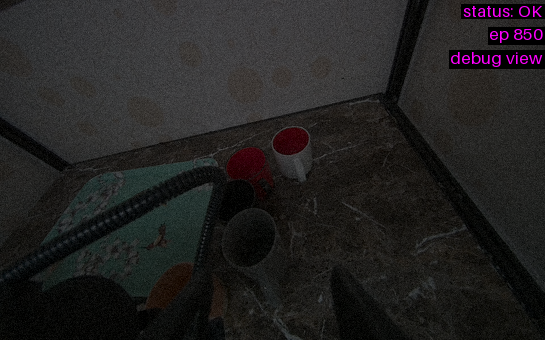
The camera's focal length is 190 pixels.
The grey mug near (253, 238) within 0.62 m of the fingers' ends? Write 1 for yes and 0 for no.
1
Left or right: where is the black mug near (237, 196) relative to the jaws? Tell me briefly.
Going by the photo, left.
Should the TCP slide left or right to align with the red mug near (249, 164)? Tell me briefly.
From what I can see, left.
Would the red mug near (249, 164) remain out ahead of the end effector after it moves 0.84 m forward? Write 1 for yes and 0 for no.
0
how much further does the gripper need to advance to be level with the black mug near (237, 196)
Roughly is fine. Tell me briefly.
Roughly 0.26 m ahead of the tips.
